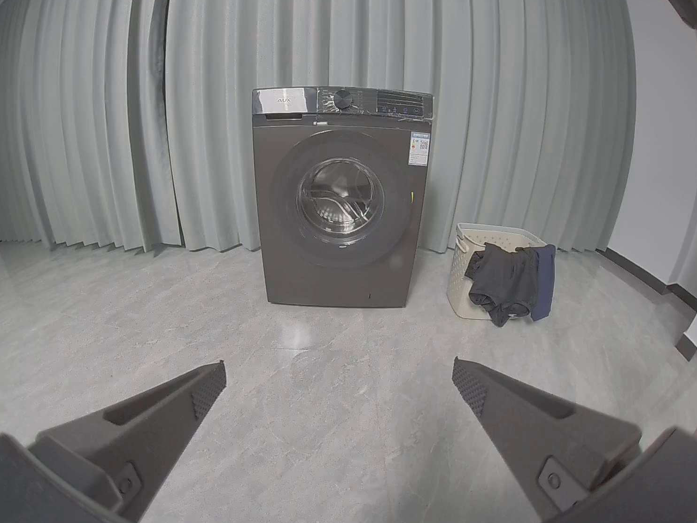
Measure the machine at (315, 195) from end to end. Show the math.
Real size: about 57.8 cm
Edge pixels: (256, 194), (423, 199)
Size in the image = sqrt((423 - 256)^2 + (199 - 194)^2) = 167 px
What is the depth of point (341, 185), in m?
0.822
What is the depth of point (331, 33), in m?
1.051
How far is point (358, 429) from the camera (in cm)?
54.4
